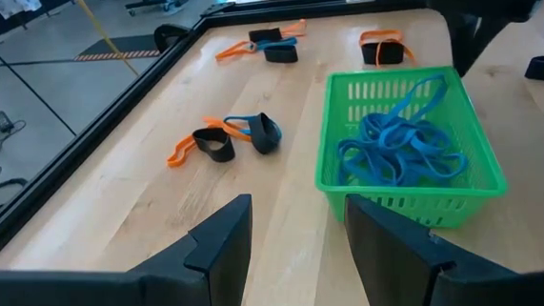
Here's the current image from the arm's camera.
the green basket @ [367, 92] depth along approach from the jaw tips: 20.4 centimeters
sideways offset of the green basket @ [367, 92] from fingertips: 8.1 centimeters right
